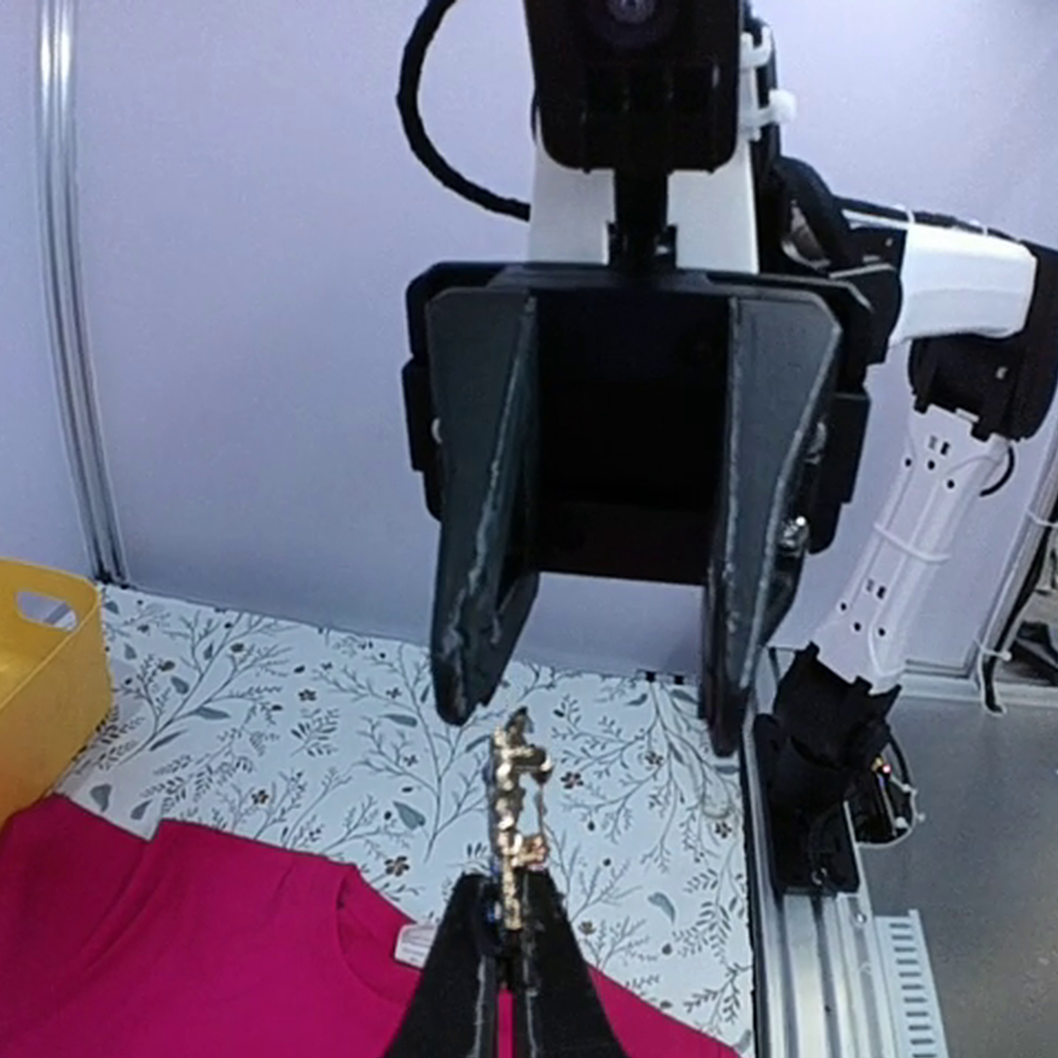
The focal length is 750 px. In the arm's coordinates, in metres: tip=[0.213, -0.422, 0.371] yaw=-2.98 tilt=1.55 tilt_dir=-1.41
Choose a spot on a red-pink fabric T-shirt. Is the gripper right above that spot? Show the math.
Red-pink fabric T-shirt: pixel (195, 939)
Spot straight below the gripper: (504, 901)
Error right in the image: about -0.178 m
Error up in the image: about 0.187 m (as if seen from straight overhead; perspective puts the point's pixel below the landing spot)
Image right, in the arm's axes = (cos(yaw), sin(yaw)) = (cos(-2.98), sin(-2.98)) = (-0.987, -0.161)
Image up, in the arm's axes = (-sin(yaw), cos(yaw)) = (0.161, -0.987)
Move = error right * image right + error up * image up = -0.178 * (-0.987, -0.161) + 0.187 * (0.161, -0.987) = (0.206, -0.156) m
Goal = tip + move = (0.213, -0.422) + (0.206, -0.156) = (0.419, -0.578) m
Distance to move = sqrt(0.206^2 + (-0.156)^2) = 0.258 m
Lined up (within 0.02 m)? 0.258 >= 0.02, so no
